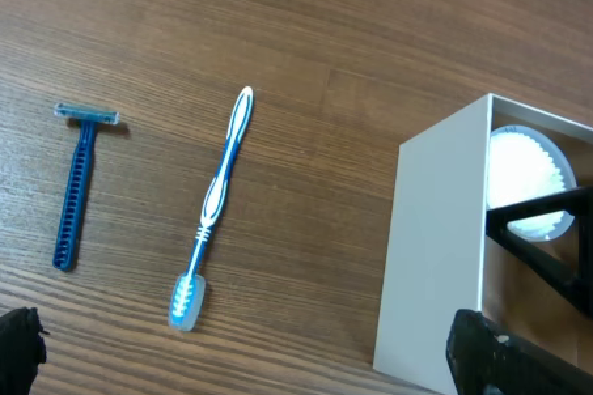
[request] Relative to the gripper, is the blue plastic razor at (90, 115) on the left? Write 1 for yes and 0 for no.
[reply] 1
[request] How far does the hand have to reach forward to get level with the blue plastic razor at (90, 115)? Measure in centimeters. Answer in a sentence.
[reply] The remaining forward travel before the fingers are even with the blue plastic razor at (90, 115) is 21.5 centimetres.
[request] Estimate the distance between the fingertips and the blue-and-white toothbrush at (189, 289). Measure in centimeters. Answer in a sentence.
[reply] The blue-and-white toothbrush lies roughly 18.8 centimetres from the fingertips.
